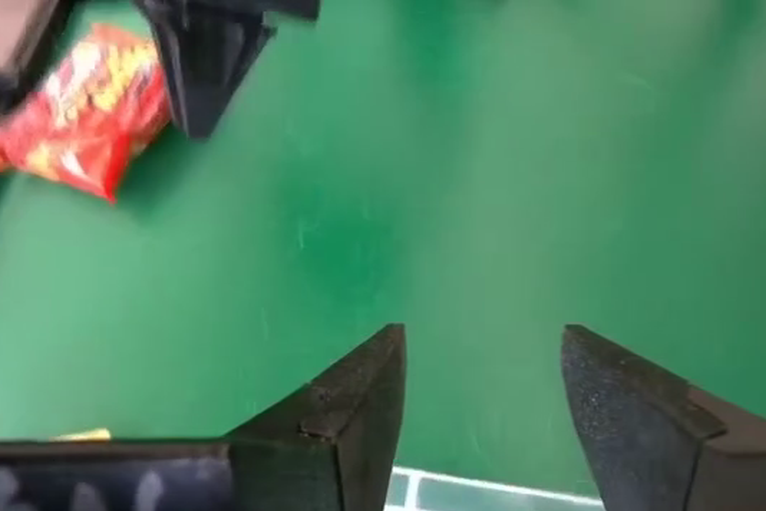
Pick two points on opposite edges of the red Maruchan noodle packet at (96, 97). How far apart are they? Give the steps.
Real span: about 13.8 cm
Edge pixels: (43, 175), (139, 37)
Span in the image = sqrt((139 - 43)^2 + (175 - 37)^2) = 168 px
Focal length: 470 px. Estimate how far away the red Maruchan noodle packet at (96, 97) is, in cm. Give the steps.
Depth = focal length * real span / span in the image = 470 * 13.8 / 168 = 38.6 cm
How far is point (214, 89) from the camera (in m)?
0.254
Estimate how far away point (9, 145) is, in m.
0.355
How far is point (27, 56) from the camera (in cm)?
42.4
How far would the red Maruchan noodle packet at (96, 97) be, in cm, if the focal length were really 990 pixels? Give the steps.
Depth = focal length * real span / span in the image = 990 * 13.8 / 168 = 81.3 cm
